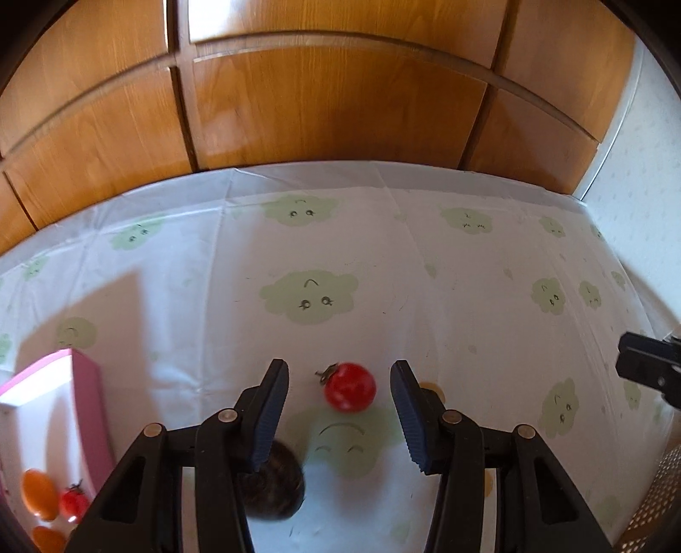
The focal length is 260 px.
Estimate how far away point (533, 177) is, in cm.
35.7
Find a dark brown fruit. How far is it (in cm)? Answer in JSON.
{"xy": [272, 485], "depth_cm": 9.2}
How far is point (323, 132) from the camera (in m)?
0.273
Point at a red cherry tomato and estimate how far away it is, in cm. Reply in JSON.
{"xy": [349, 386], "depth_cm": 12.8}
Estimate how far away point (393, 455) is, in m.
0.125
